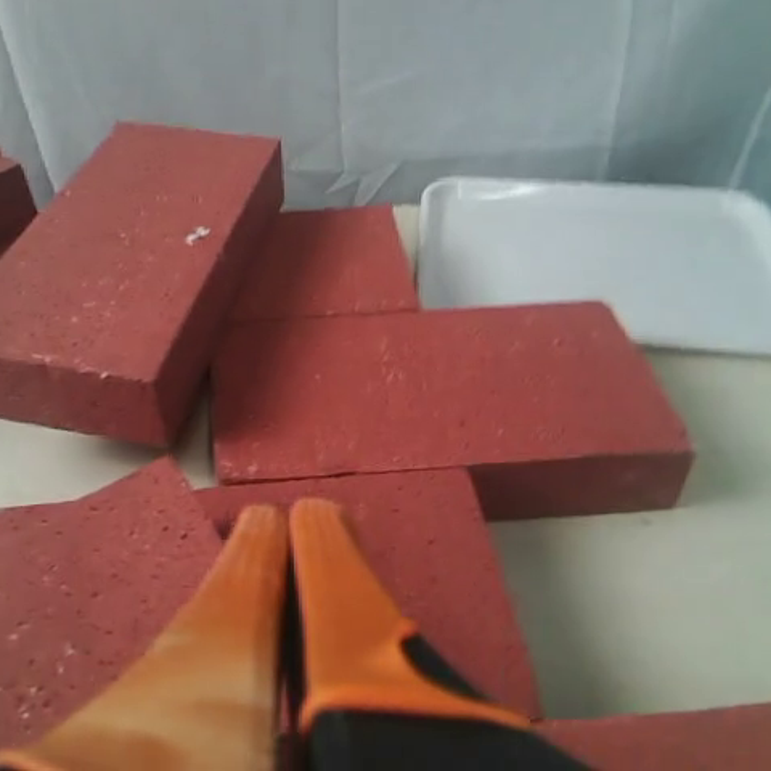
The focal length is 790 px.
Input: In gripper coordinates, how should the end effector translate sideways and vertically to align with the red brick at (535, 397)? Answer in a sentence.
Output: In the gripper frame, pointing the fingers straight at the red brick at (535, 397) calls for a shift of 0.129 metres right and 0.095 metres down.
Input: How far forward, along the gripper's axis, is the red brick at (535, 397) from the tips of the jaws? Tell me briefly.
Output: Roughly 0.278 metres ahead of the tips.
